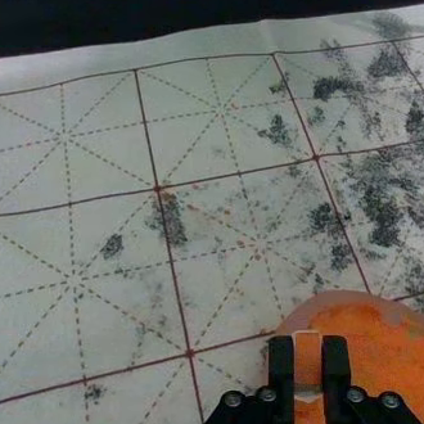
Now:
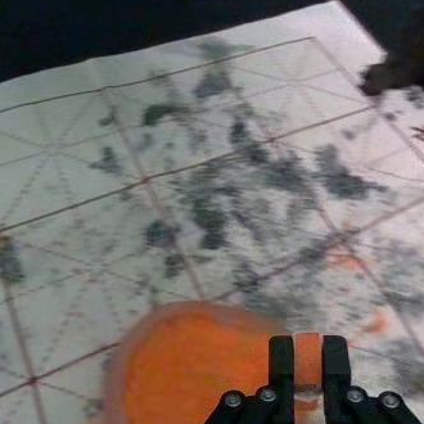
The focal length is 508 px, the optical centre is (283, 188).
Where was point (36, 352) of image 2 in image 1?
[194, 324]
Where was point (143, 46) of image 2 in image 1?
[316, 14]
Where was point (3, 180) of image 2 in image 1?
[170, 134]
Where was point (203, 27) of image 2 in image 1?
[382, 2]
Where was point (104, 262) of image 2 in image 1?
[268, 240]
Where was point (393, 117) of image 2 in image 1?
out of view
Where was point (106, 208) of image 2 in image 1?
[272, 181]
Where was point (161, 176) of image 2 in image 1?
[331, 156]
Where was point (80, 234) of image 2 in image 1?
[244, 205]
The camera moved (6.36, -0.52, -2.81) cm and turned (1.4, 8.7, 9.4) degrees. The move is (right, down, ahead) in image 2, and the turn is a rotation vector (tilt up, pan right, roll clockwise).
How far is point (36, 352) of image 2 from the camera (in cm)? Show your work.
Match in image 1: (194, 324)
Lens distortion: small
Corrected for the turn = (194, 324) rotated by (-1.4, -8.7, -9.4) degrees = (137, 362)
Shift in x = 137 - 36 = 101 px
Pixels from centre = 137 - 283 = -146 px
Depth = (focal length * move right - pixels from centre * move ahead) / shift = (508 * 6.36 - (-146) * (-2.81)) / 101 = (3230.88 - 410.26) / 101 = 2820.62 / 101 = 27.9 cm
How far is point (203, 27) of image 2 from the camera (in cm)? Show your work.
Match in image 1: (382, 2)
Lens distortion: small
Corrected for the turn = (382, 2) rotated by (-1.4, -8.7, -9.4) degrees = (274, 11)
Shift in x = 274 - 203 = 71 px
Pixels from centre = 274 - 283 = -9 px
Depth = (focal length * move right - pixels from centre * move ahead) / shift = (508 * 6.36 - (-9) * (-2.81)) / 71 = (3230.88 - 25.29) / 71 = 3205.59 / 71 = 45.1 cm
